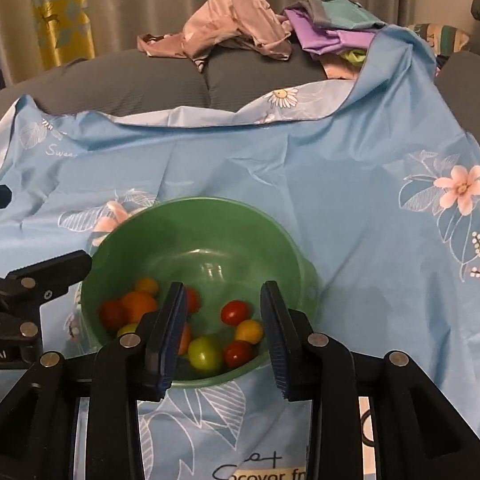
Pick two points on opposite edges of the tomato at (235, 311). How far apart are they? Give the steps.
Real size ≈ 3.2 cm
Endpoints: (221, 320), (248, 304)
Apparent size = √((248 - 221)² + (320 - 304)²) = 31 px
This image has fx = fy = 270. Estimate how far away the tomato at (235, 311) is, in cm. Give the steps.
Depth = focal length · real size / apparent size = 270 · 3.2 / 31 = 27.9 cm
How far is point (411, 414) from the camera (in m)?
0.04
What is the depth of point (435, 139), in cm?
41.9
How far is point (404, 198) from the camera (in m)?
0.42
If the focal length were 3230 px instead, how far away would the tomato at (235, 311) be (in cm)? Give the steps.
Depth = focal length · real size / apparent size = 3230 · 3.2 / 31 = 333.4 cm
